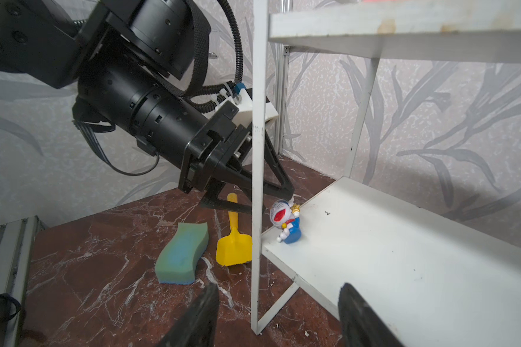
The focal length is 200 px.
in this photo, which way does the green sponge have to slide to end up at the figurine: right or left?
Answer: right
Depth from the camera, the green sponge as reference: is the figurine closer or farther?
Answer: closer
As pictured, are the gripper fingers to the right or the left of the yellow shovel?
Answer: right
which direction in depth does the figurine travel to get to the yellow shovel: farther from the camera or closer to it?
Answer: farther
